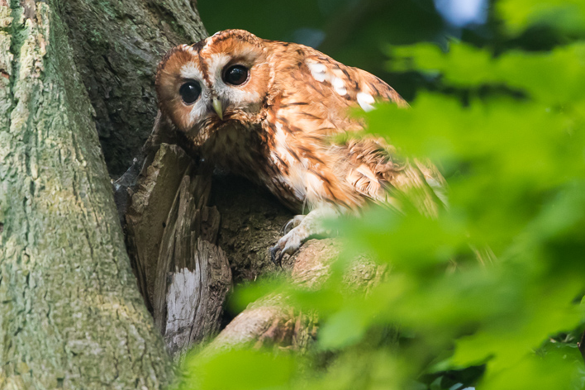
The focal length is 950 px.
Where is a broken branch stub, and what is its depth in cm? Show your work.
Location: (177, 248)
Opposite edges: (164, 143), (191, 344)
Apparent span = √((191 − 164)² + (344 − 143)²) = 203 px
Physical span ≈ 16.2 cm
Depth = focal length × physical span / apparent span = 950 × 16.2 / 203 = 75.8 cm
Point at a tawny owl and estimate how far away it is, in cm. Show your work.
Location: (285, 126)
Opposite edges: (166, 55), (430, 205)
Apparent span = √((430 − 166)² + (205 − 55)²) = 304 px
Physical span ≈ 28.4 cm
Depth = focal length × physical span / apparent span = 950 × 28.4 / 304 = 88.8 cm
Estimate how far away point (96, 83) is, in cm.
85.1
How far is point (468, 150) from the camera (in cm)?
40.0
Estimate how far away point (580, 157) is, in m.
0.40
